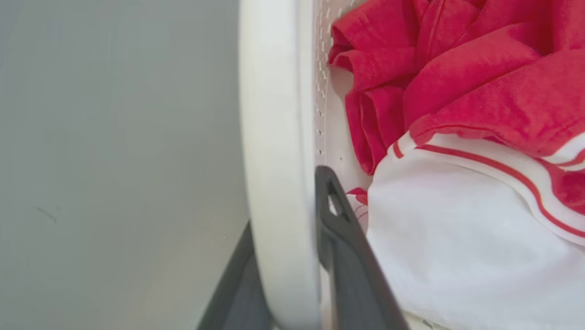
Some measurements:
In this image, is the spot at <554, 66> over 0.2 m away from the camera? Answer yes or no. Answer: No
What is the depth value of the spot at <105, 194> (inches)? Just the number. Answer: 7.8
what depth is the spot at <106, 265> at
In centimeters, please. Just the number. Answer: 20.0
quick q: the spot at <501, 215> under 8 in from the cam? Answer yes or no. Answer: Yes
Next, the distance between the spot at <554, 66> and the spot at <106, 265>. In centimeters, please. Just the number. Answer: 26.0
